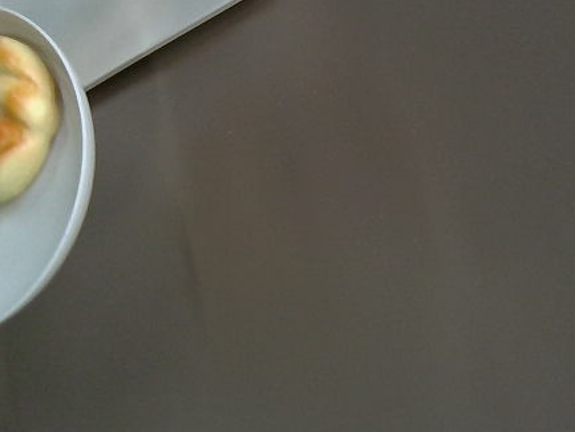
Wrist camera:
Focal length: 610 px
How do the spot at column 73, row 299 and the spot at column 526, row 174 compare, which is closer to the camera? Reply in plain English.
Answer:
The spot at column 526, row 174, by the look of it.
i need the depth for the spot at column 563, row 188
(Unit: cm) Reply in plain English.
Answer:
Its depth is about 31.3 cm.
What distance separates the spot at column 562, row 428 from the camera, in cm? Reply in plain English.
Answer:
About 31.7 cm.
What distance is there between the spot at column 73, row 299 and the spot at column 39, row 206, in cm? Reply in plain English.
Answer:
19.1 cm or so.
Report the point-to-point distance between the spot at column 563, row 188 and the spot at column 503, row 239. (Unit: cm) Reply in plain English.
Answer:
roughly 4.2 cm
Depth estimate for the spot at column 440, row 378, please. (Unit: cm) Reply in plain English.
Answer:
Roughly 35.3 cm from the viewpoint.
